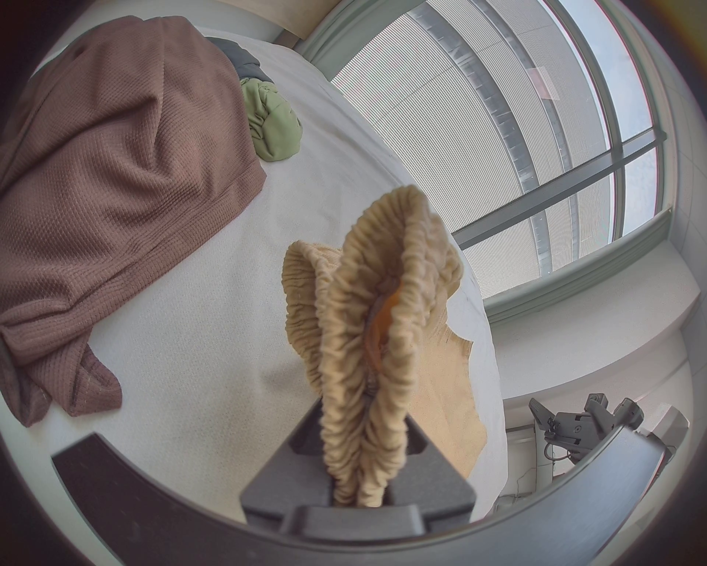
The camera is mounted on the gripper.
distance the surface at 273,274 to the surface at 486,144	139.7 cm
the surface at 508,323 depth from viewpoint	161.8 cm
the surface at 273,274 distance from viewpoint	14.5 cm
farther of the surface at 499,150 and the surface at 207,366	the surface at 499,150
viewer distance to the surface at 486,144	84.7 cm
the surface at 393,114 depth from viewpoint	83.7 cm
the surface at 191,215 depth (from camera)	10.0 cm
straight-line distance the surface at 508,323 to the surface at 393,114	209.2 cm
